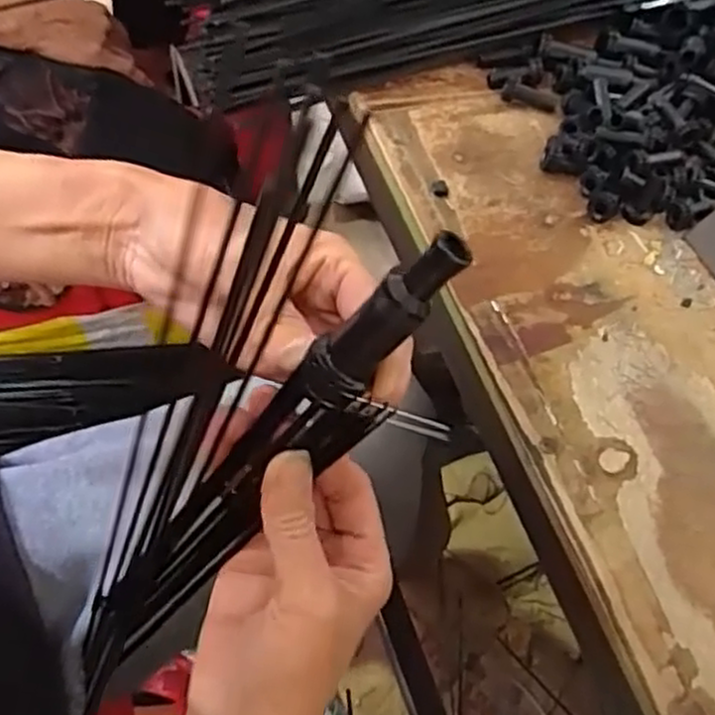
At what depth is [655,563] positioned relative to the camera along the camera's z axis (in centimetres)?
36.0

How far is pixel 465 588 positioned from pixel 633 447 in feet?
2.20

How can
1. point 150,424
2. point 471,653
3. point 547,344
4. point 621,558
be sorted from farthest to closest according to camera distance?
point 471,653, point 150,424, point 547,344, point 621,558

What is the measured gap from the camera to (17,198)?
347mm

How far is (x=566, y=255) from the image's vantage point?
46.4 centimetres

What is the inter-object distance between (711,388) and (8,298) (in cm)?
94.0

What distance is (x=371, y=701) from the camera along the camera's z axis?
0.95m

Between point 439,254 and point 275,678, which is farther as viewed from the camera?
point 275,678

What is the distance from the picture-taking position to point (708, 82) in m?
0.53

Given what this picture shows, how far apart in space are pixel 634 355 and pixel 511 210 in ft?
0.40

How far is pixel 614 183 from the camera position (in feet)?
1.59

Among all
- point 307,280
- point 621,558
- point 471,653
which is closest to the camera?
point 307,280

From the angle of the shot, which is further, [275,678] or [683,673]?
[683,673]

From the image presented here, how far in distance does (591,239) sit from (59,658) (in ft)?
1.33

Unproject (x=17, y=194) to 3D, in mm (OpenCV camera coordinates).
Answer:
(-150, -71, 348)

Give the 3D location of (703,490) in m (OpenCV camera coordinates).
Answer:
(0.185, 0.072, 0.387)

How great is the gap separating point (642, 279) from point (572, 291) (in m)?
0.05

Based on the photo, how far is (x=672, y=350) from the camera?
433 mm

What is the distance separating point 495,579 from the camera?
1.03 metres

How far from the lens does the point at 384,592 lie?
0.31m

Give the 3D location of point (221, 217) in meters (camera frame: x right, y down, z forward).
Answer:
(-0.054, -0.055, 0.309)

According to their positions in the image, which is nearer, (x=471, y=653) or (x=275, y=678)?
(x=275, y=678)

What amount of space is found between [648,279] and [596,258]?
34 mm
